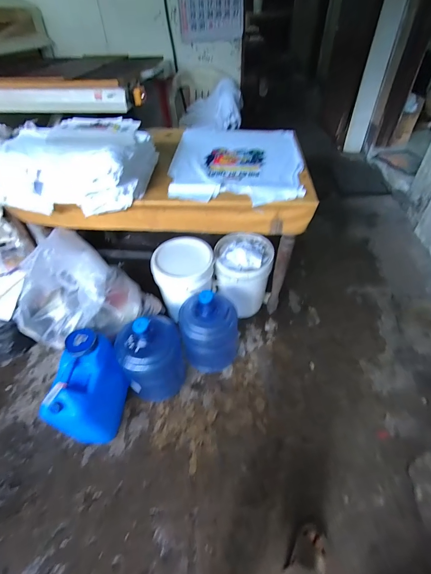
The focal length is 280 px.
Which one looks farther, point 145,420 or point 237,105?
point 237,105

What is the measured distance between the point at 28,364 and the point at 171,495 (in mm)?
976

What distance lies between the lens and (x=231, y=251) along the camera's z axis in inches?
55.34

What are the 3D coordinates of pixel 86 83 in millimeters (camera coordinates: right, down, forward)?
(-705, -1111, 1538)

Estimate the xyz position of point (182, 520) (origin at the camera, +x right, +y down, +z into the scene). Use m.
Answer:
(-0.122, 0.863, 1.046)

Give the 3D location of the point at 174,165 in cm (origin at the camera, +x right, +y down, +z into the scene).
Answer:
(-17.5, -52.2, 121.4)

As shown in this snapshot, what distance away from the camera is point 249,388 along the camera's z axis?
1352 mm

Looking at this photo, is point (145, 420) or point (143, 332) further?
point (145, 420)

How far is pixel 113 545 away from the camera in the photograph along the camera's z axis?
3.291ft

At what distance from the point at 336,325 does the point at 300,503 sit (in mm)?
968

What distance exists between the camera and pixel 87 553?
0.991 metres

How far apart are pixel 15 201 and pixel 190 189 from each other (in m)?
0.647

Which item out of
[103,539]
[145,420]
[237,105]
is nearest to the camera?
[103,539]

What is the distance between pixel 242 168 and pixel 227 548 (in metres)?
1.437

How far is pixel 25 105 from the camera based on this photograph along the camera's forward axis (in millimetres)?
1647

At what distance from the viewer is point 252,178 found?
44.65 inches

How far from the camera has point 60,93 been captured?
1.578 m

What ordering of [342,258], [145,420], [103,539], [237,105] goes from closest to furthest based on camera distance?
[103,539] → [145,420] → [342,258] → [237,105]

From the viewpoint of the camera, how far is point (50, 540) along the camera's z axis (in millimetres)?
1016

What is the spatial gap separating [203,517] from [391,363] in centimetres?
112.1

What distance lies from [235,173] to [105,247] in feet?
4.161

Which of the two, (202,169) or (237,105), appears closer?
(202,169)

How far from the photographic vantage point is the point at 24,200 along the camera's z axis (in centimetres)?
103.5
